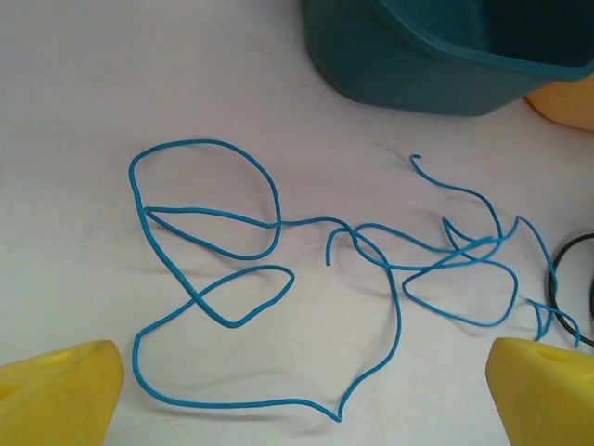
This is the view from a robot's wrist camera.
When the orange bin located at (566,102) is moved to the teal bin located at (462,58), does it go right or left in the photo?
Left.
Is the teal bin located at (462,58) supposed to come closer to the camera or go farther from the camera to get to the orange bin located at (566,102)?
Farther.
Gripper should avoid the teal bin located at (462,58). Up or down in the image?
Down.
